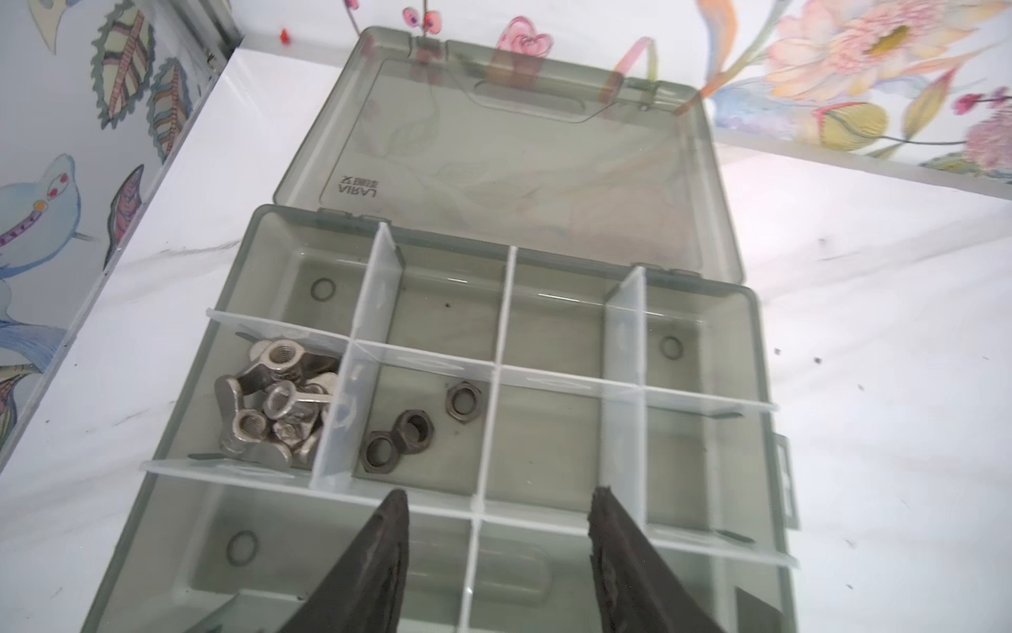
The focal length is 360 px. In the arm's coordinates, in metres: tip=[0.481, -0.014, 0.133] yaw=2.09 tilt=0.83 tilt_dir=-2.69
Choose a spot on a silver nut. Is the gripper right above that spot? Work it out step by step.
Silver nut: pixel (461, 394)
Spot straight below the gripper: (485, 489)
Offset right in the image ≈ -0.013 m
Offset up in the image ≈ 0.046 m
Image right, in the arm's axes = (cos(yaw), sin(yaw)) = (cos(2.09), sin(2.09)) = (-0.496, 0.868)
Image up, in the arm's axes = (-sin(yaw), cos(yaw)) = (-0.868, -0.496)
Move = offset right × image right + offset up × image up = -0.013 × (-0.496, 0.868) + 0.046 × (-0.868, -0.496) = (-0.033, -0.034) m
Goal = tip + move = (0.481, -0.014) + (-0.033, -0.034) = (0.448, -0.048) m
Length of the move = √((-0.033)² + (-0.034)²) = 0.047 m
Lined up (within 0.02 m)? 0.047 ≥ 0.02, so no
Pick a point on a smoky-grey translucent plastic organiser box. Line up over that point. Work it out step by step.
Smoky-grey translucent plastic organiser box: pixel (560, 299)
Spot straight below the gripper: (485, 489)
Offset right in the image ≈ 0.054 m
Offset up in the image ≈ 0.106 m
Image right, in the arm's axes = (cos(yaw), sin(yaw)) = (cos(2.09), sin(2.09)) = (-0.496, 0.868)
Image up, in the arm's axes = (-sin(yaw), cos(yaw)) = (-0.868, -0.496)
Move = offset right × image right + offset up × image up = 0.054 × (-0.496, 0.868) + 0.106 × (-0.868, -0.496) = (-0.119, -0.006) m
Goal = tip + move = (0.481, -0.014) + (-0.119, -0.006) = (0.362, -0.020) m
Length of the move = √((-0.119)² + (-0.006)²) = 0.119 m
Lined up before moving (within 0.02 m)? 0.119 ≥ 0.02, so no
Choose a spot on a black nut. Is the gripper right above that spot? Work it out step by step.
Black nut: pixel (412, 431)
Spot straight below the gripper: (485, 489)
Offset right in the image ≈ -0.041 m
Offset up in the image ≈ 0.025 m
Image right, in the arm's axes = (cos(yaw), sin(yaw)) = (cos(2.09), sin(2.09)) = (-0.496, 0.868)
Image up, in the arm's axes = (-sin(yaw), cos(yaw)) = (-0.868, -0.496)
Move = offset right × image right + offset up × image up = -0.041 × (-0.496, 0.868) + 0.025 × (-0.868, -0.496) = (-0.001, -0.048) m
Goal = tip + move = (0.481, -0.014) + (-0.001, -0.048) = (0.480, -0.062) m
Length of the move = √((-0.001)² + (-0.048)²) = 0.048 m
Lined up (within 0.02 m)? 0.048 ≥ 0.02, so no
